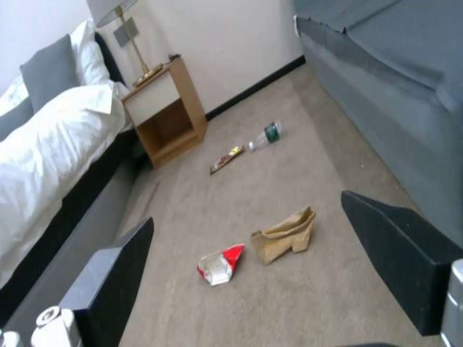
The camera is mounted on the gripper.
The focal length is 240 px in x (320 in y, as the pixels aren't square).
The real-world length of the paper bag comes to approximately 7 in.
